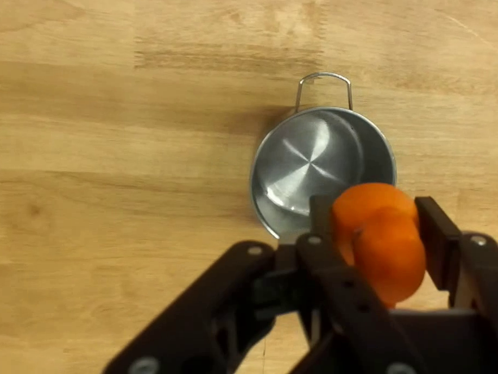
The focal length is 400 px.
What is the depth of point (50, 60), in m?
0.28
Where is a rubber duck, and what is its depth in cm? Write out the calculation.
Position in the image: (384, 243)
Opposite edges: (344, 192), (423, 279)
Span in the image = √((423 − 344)² + (279 − 192)²) = 118 px
Physical span ≈ 4.4 cm
Depth = focal length × physical span ÷ span in the image = 400 × 4.4 ÷ 118 = 14.9 cm
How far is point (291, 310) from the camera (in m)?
0.12
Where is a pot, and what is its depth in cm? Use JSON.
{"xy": [303, 146], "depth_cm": 29.5}
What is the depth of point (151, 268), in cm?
32.5
